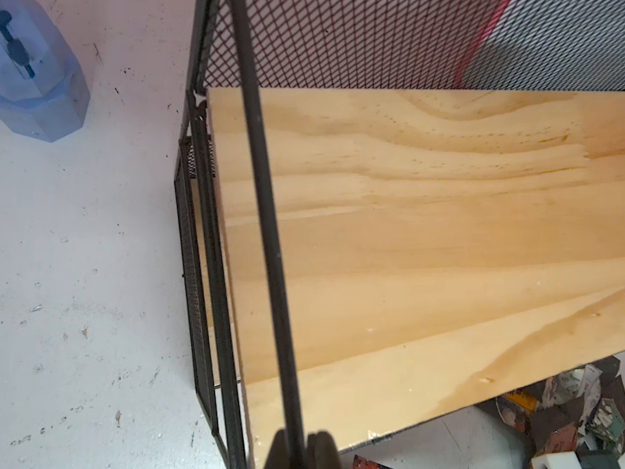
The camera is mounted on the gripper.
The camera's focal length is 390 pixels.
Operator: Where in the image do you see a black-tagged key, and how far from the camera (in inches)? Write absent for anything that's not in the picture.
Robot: absent
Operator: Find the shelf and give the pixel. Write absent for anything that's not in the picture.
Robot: (435,226)
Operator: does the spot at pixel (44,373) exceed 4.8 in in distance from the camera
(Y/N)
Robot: Y
